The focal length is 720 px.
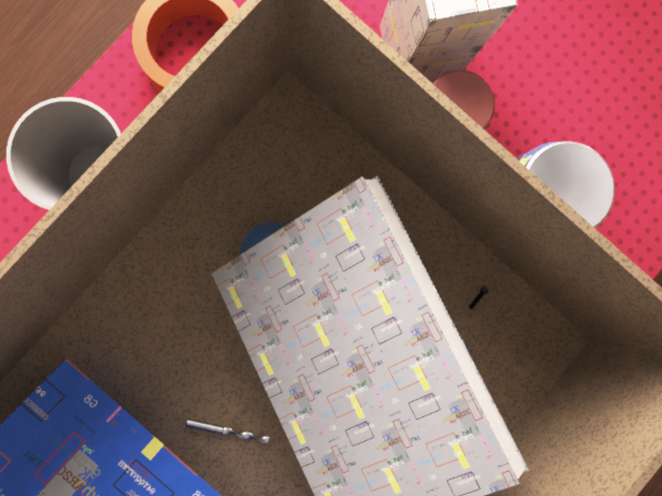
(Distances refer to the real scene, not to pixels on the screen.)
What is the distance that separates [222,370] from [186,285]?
0.085 m

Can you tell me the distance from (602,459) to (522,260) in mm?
185

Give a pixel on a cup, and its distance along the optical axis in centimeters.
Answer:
(57, 146), 62.9 centimeters

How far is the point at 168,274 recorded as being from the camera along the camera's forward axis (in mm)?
668

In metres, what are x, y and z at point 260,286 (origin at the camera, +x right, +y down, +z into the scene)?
(-0.058, 0.032, 0.590)

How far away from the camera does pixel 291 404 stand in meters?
0.587

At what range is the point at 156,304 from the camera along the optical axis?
666 mm

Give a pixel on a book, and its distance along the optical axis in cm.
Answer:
(366, 359), 54.9 cm

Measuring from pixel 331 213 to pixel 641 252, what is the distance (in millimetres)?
338

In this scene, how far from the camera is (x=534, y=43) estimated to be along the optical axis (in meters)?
0.707

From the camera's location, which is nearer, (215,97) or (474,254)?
(215,97)

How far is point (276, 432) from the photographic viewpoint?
0.666 m

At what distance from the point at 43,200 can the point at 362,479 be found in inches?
13.11

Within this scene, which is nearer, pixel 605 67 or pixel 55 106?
pixel 55 106

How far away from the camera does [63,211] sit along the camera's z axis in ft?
1.487

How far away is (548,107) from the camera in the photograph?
0.704 m

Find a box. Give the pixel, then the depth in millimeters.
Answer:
[445, 21], 525 millimeters

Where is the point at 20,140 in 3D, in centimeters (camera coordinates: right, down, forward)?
(-24.7, -8.5, 57.1)

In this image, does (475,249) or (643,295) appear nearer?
(643,295)

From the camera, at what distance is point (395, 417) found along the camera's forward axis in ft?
1.777
